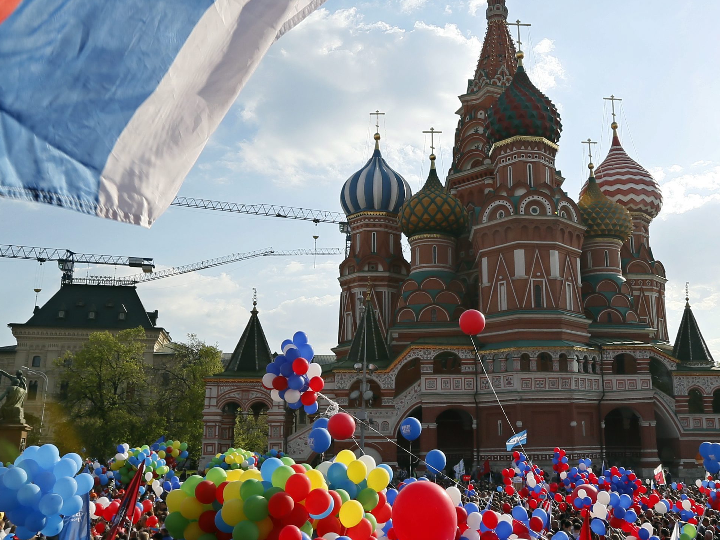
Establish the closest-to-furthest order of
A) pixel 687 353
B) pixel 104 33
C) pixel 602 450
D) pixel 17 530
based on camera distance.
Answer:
1. pixel 104 33
2. pixel 17 530
3. pixel 602 450
4. pixel 687 353

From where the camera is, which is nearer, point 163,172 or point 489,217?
point 163,172

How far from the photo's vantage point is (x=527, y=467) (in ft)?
70.1

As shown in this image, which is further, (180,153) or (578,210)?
(578,210)

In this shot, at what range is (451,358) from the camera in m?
37.4

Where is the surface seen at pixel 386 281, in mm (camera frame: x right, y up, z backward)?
(1893, -712, -46358)

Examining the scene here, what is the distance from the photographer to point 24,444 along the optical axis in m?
25.7

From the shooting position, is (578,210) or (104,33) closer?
(104,33)

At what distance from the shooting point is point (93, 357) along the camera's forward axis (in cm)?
4542

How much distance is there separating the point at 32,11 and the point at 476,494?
19.0 metres

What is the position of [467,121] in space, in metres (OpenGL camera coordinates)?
(7.00, 9.41, -47.31)

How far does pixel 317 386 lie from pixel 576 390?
2233 cm

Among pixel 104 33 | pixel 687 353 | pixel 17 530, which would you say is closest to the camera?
pixel 104 33

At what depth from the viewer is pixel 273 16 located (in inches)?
150

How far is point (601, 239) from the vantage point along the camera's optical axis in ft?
138

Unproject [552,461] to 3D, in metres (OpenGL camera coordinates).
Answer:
(8.68, -8.53, -32.70)

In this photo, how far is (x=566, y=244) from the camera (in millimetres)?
36605

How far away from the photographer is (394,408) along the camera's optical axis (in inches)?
1428

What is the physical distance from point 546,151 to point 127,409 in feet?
91.3

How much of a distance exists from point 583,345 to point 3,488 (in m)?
29.4

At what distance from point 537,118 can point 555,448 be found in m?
16.7

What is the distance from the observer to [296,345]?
44.5ft

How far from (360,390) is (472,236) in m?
10.5
